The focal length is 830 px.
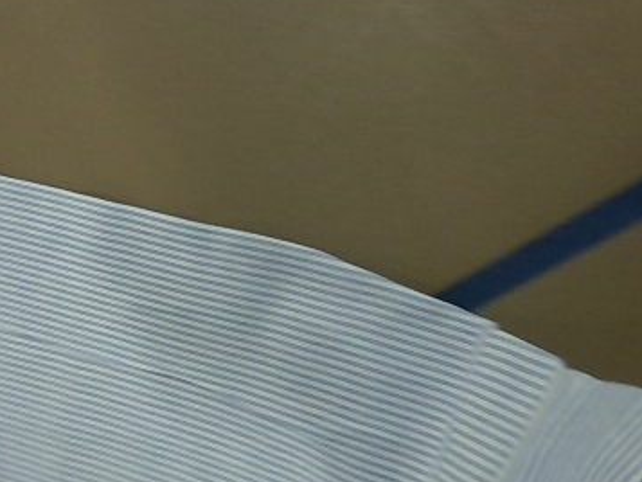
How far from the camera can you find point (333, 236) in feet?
0.822

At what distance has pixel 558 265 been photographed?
0.230 metres

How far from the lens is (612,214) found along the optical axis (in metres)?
0.227

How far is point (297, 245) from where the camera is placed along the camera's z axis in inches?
9.91

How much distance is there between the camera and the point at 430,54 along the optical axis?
0.245 meters

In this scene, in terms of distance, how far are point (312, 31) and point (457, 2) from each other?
44 mm

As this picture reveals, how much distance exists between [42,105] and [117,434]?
0.371ft

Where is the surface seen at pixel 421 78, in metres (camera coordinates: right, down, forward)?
(0.029, -0.047, 0.246)

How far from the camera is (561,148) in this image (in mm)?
232

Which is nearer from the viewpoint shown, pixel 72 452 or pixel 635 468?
pixel 635 468

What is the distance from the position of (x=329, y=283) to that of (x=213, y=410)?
55mm

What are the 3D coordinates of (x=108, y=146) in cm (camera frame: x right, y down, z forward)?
(-6.9, -3.1, 27.5)

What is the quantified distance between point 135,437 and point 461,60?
0.154 metres

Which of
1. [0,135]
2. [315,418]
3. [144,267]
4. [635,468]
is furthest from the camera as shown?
[0,135]

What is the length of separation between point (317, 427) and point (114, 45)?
140 millimetres

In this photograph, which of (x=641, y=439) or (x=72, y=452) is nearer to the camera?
(x=641, y=439)

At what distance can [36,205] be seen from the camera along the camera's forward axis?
28.2 cm

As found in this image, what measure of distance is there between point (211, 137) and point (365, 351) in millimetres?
83

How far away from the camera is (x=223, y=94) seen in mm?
264

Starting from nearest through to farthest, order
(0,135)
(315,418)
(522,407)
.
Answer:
(522,407) → (315,418) → (0,135)

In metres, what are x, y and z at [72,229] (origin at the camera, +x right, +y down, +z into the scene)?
(-0.082, -0.004, 0.277)

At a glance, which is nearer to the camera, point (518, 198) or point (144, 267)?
point (518, 198)

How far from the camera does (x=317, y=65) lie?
0.838 feet
